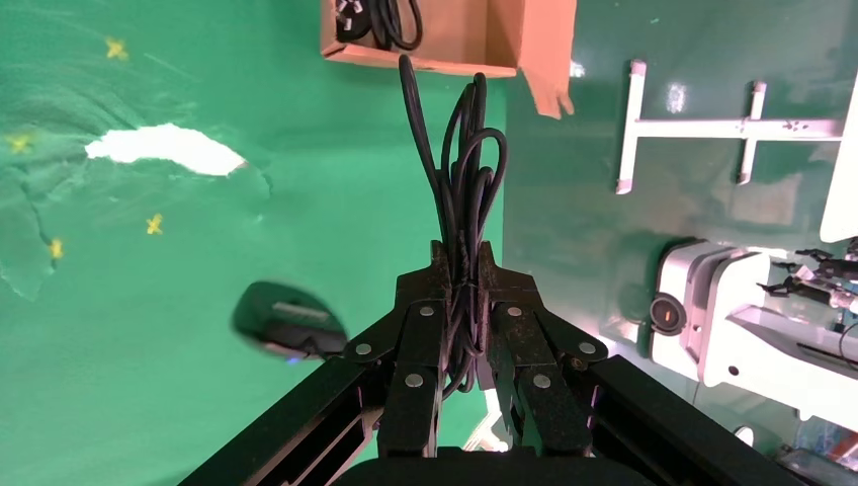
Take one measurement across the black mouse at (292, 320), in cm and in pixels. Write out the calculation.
Actual size: about 6.2 cm
Edge pixels: (278, 352), (306, 292)
Size in the image = sqrt((306 - 278)^2 + (352 - 292)^2) = 66 px
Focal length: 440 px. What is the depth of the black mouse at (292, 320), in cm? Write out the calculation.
Depth = focal length * actual size / size in the image = 440 * 6.2 / 66 = 41.3 cm
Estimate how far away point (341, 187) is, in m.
0.407
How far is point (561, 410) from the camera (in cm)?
8.1
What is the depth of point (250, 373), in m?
0.402
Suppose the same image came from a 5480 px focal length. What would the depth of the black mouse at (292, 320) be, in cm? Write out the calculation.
Depth = focal length * actual size / size in the image = 5480 * 6.2 / 66 = 514.8 cm
